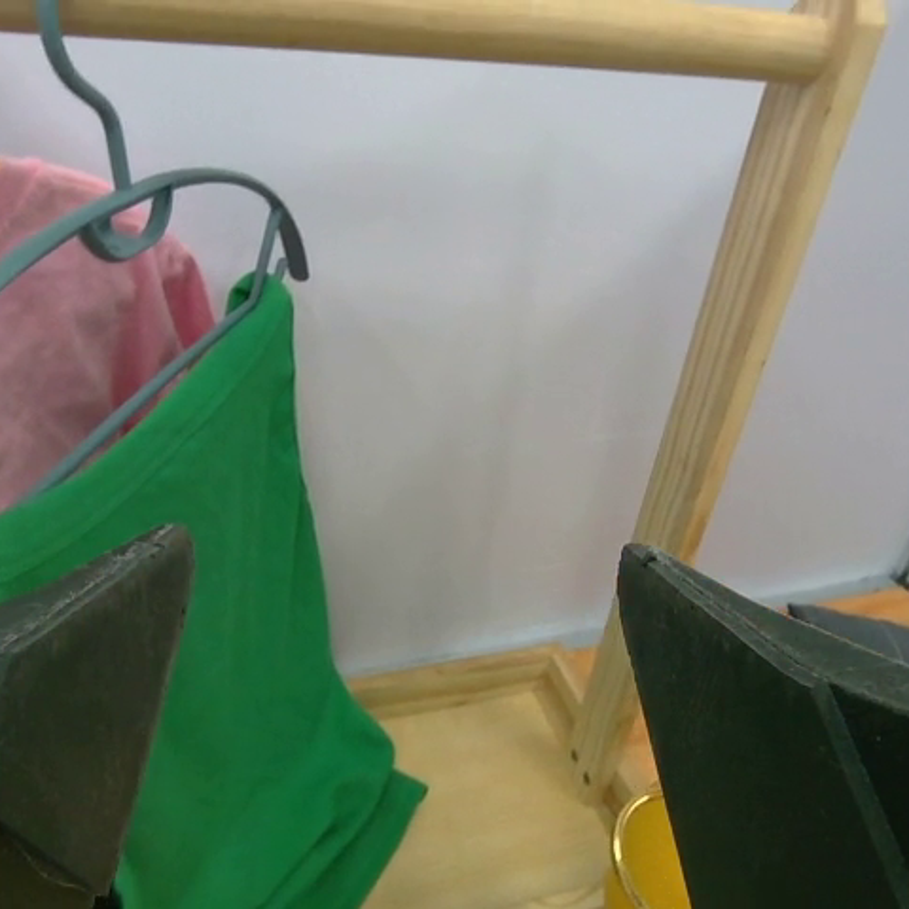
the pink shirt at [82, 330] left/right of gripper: left
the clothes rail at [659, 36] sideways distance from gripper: right: 10.2 cm
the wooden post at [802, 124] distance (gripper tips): 32.8 cm
